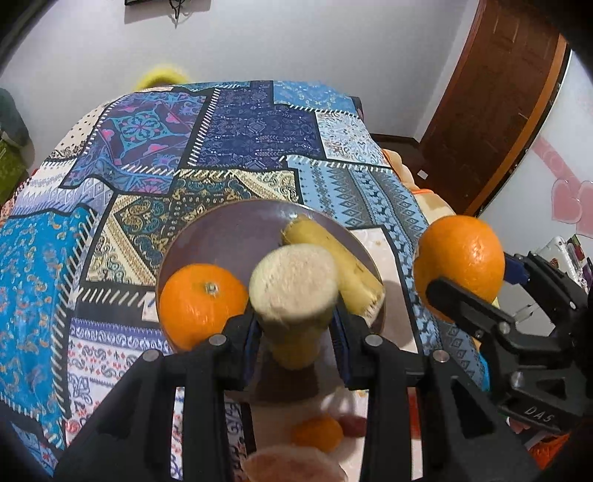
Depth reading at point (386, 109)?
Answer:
About 146.6 cm.
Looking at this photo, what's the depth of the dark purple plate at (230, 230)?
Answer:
Maybe 21.1 cm.
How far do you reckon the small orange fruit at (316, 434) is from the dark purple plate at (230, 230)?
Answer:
I'd say 18.7 cm.
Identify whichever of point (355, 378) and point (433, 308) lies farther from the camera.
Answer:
My answer is point (433, 308).
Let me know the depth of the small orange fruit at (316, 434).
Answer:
Somewhere near 10.8 cm.
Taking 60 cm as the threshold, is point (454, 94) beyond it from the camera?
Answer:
yes
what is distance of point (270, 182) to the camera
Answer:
Maybe 28.5 cm.
